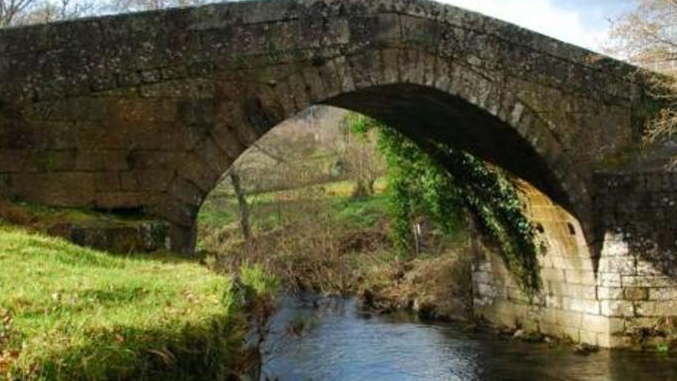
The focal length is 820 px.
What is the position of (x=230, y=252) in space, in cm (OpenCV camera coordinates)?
(-227, 130, 1727)

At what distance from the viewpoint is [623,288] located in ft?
36.2

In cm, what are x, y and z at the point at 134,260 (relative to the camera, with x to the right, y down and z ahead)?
(-143, 49, 583)

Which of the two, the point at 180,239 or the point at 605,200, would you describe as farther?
the point at 605,200

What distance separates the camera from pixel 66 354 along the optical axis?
8.98ft

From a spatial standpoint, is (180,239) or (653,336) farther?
(653,336)

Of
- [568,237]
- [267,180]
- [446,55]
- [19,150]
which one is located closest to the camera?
[19,150]

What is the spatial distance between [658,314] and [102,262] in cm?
821

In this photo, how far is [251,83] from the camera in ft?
27.5

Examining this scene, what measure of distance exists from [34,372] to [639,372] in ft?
29.3

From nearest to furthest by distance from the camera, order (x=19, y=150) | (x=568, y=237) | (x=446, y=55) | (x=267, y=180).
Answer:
(x=19, y=150) < (x=446, y=55) < (x=568, y=237) < (x=267, y=180)

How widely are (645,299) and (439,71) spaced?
435 centimetres

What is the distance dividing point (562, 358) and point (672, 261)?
199 cm

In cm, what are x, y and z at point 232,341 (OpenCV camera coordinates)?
(-49, 70, 379)

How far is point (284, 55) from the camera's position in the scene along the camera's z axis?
8.56 meters

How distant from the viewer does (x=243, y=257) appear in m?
16.0

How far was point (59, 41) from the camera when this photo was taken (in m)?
7.43

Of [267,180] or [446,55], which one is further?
[267,180]

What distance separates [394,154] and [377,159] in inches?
385

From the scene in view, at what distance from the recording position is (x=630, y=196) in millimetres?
10986

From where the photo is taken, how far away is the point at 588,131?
1107 centimetres

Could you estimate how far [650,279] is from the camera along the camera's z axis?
10.9 metres

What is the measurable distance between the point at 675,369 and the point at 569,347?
194 cm
